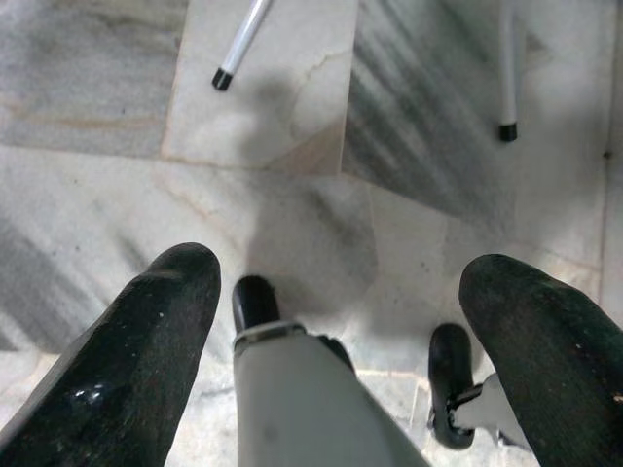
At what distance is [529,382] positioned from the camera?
7.6 cm

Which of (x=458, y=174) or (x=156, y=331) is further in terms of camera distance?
(x=458, y=174)

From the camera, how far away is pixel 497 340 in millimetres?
87

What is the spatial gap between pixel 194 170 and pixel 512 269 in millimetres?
607

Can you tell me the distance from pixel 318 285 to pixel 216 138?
0.29 metres

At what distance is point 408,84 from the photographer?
692 millimetres

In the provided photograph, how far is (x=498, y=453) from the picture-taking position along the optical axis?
2.118ft

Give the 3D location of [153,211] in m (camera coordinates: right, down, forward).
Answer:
(-0.257, -0.033, 0.623)

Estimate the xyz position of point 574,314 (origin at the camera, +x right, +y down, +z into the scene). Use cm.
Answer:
(4.4, 1.4, 6.8)

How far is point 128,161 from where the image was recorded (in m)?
0.62

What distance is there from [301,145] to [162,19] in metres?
0.31

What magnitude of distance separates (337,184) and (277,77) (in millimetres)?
205

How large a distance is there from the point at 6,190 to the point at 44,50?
231mm

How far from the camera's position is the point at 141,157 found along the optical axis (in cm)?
62.7

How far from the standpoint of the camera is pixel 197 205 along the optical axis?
63.1cm

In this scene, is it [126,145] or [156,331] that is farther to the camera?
[126,145]

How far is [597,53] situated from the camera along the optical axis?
76.2cm

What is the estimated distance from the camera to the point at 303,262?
0.65m

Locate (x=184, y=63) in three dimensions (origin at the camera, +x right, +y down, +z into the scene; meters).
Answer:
(-0.215, -0.276, 0.645)

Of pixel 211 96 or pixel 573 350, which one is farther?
pixel 211 96

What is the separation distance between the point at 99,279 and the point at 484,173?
65.8cm
